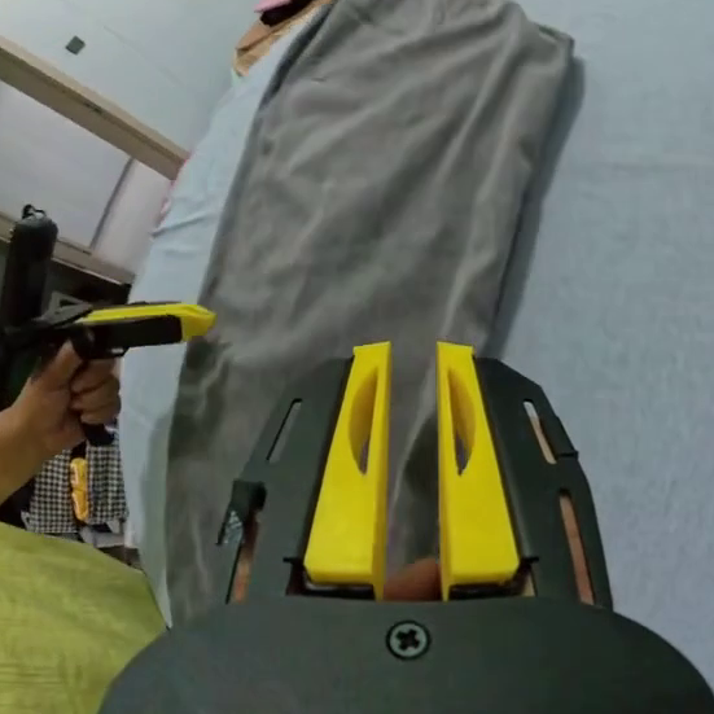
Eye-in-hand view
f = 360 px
what depth is the surface at column 481, row 78 at
A: 1354 mm
B: 636 mm
C: 299 mm

C

what depth is the surface at column 556, row 126 at
A: 266 mm
B: 389 mm
C: 569 mm

A

what depth is the surface at column 647, row 426 at
A: 111 mm
B: 68 mm
C: 41 mm
D: 183 mm

D

